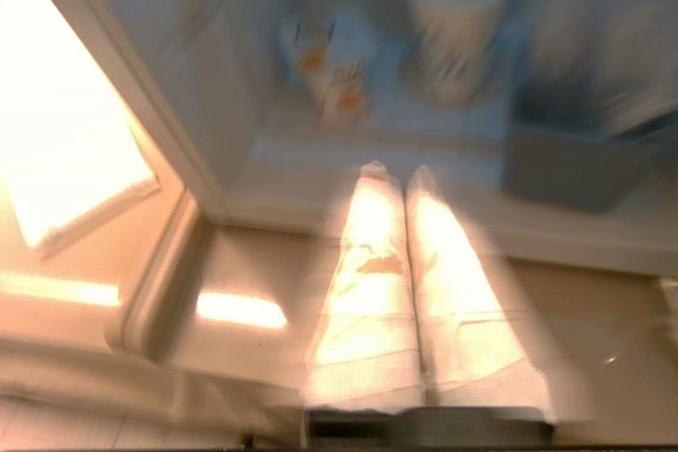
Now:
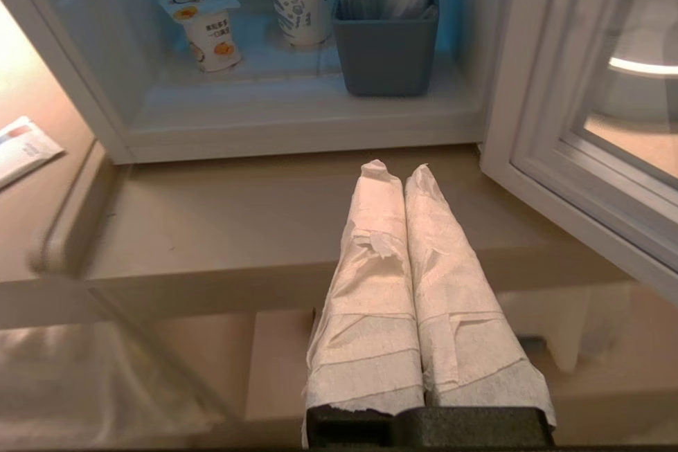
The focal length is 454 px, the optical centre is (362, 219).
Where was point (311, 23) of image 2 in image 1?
[464, 76]
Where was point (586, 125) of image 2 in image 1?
out of view
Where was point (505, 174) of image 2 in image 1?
out of view
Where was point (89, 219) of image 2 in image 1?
[176, 288]
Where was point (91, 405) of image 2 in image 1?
[168, 385]
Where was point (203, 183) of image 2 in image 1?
[303, 260]
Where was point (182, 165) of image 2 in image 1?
[282, 228]
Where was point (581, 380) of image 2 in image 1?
out of view
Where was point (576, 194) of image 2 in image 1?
out of view
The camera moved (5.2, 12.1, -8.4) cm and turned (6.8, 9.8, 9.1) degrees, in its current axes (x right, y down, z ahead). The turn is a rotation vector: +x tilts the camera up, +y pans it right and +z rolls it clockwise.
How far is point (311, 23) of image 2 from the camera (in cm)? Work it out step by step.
Same point in image 1: (464, 76)
Lens distortion: small
With the camera's turn undone = (464, 76) rotated by (-6.8, -9.8, -9.1) degrees = (365, 128)
Shift in y = 128 - 23 = 105 px
Pixels from centre = 128 - 219 = -91 px
Depth = (focal length · move down - pixels from centre · move ahead) / shift = (454 · 12.1 - (-91) · (-8.4)) / 105 = (5493.4 - 764.4) / 105 = 4729 / 105 = 45.0 cm
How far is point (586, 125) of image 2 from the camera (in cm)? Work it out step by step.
Same point in image 1: out of view, so can't triangulate
Depth by eye ≈ 31.7 cm
